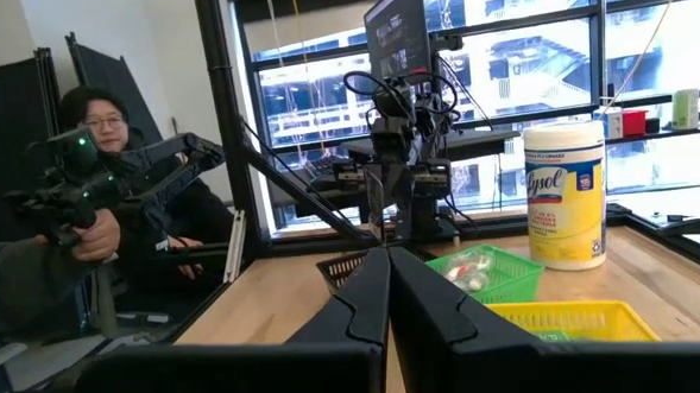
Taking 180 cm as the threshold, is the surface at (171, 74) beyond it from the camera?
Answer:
yes
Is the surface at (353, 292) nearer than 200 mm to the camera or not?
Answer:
yes
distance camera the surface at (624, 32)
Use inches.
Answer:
About 126.4 in.
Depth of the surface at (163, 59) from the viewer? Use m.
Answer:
It's 3.402 m away.
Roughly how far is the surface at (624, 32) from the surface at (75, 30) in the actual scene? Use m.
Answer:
My estimate is 4.272 m.
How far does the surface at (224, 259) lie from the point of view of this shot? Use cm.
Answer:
Estimated at 82.8 cm.
